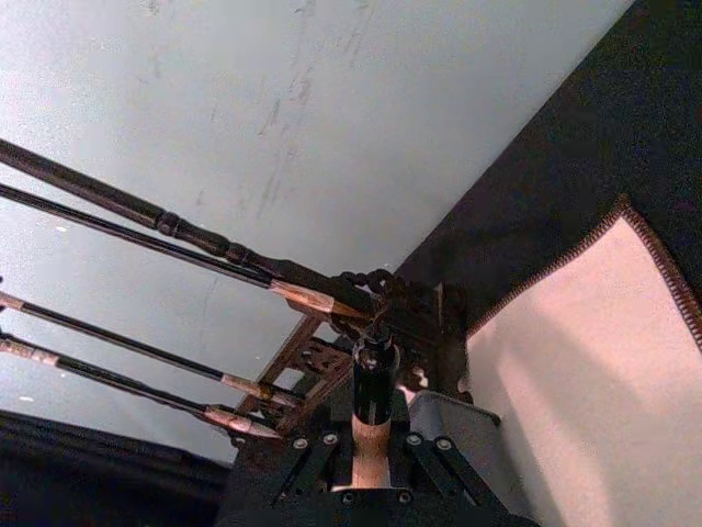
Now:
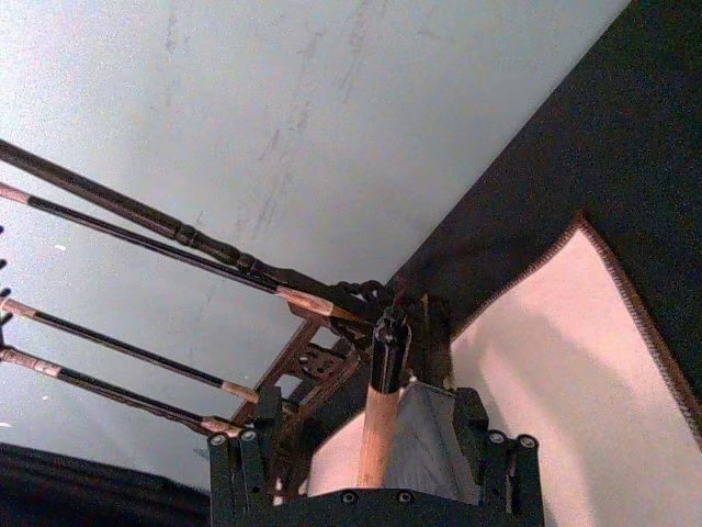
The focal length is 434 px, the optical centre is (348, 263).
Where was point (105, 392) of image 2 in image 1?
[105, 382]
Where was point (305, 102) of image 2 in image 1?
[306, 69]
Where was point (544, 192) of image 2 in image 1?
[579, 170]
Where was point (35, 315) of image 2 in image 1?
[23, 307]
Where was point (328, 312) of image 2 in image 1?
[328, 308]
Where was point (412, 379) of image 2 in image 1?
[423, 382]
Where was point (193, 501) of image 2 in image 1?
[211, 473]
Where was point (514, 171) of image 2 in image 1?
[544, 145]
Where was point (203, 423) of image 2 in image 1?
[206, 413]
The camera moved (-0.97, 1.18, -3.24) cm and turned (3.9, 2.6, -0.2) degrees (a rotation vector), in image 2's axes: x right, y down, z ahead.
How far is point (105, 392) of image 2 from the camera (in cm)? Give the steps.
In image 1: (105, 382)
Lens distortion: small
Corrected for the turn = (105, 382) rotated by (-3.9, -2.6, 0.2) degrees = (72, 417)
Shift in x = 72 − 105 = -33 px
Pixels from centre = 72 − 348 = -276 px
Depth = (focal length × move right − pixels from centre × move ahead) ÷ shift = (434 × (-0.97) − (-276) × (-3.24)) ÷ (-33) = (-420.98 − 894.24) ÷ (-33) = -1315.22 ÷ (-33) = 39.9 cm
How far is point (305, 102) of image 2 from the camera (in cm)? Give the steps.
In image 1: (306, 69)
Lens distortion: small
Corrected for the turn = (306, 69) rotated by (-3.9, -2.6, 0.2) degrees = (288, 102)
Shift in x = 288 − 305 = -17 px
Pixels from centre = 288 − 348 = -60 px
Depth = (focal length × move right − pixels from centre × move ahead) ÷ shift = (434 × (-0.97) − (-60) × (-3.24)) ÷ (-17) = (-420.98 − 194.4) ÷ (-17) = -615.38 ÷ (-17) = 36.2 cm
